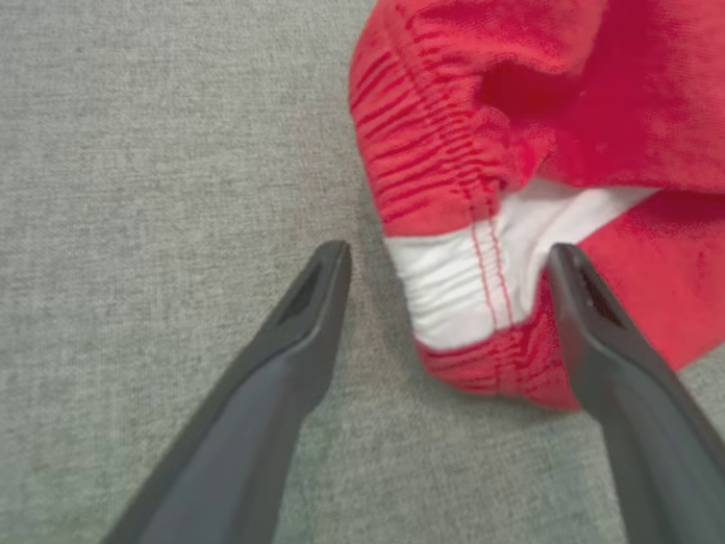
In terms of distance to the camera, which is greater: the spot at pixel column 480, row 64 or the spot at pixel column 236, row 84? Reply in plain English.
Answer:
Farther: the spot at pixel column 236, row 84
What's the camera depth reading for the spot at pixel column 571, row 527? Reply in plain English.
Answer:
About 10.1 cm.
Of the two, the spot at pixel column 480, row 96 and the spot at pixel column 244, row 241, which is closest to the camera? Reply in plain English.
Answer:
That's the spot at pixel column 480, row 96.
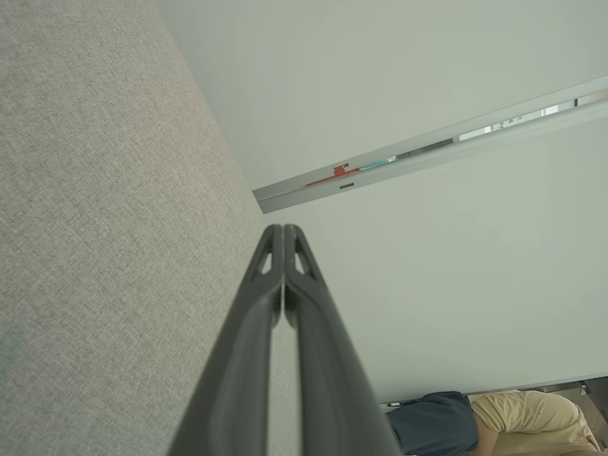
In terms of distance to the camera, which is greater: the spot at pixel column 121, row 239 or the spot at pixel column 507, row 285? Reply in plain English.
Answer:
Farther: the spot at pixel column 507, row 285
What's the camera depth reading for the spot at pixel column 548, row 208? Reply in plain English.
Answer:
About 80.2 cm.
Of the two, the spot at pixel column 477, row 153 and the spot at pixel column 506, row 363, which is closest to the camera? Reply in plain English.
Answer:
That's the spot at pixel column 477, row 153.
